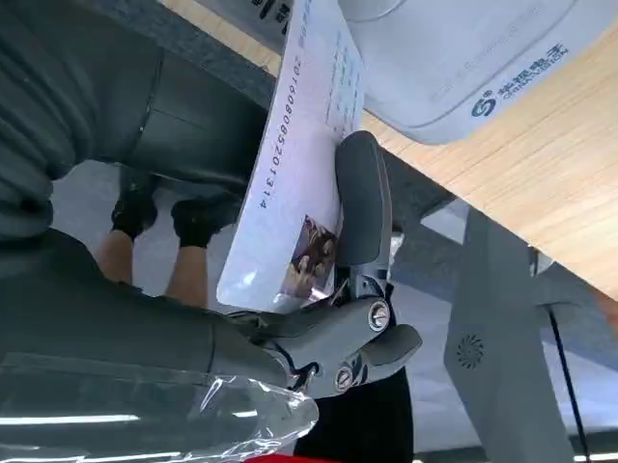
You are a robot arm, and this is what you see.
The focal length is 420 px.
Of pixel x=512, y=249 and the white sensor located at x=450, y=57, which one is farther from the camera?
Pixel x=512, y=249.
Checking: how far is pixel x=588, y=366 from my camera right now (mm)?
Depth: 2753 millimetres.
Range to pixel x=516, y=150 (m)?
Somewhere near 0.205 metres.
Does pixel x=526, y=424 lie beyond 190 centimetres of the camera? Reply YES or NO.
NO
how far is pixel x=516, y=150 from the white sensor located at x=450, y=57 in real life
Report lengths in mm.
91 millimetres or so.
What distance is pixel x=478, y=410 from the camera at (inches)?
Maybe 40.1 inches.
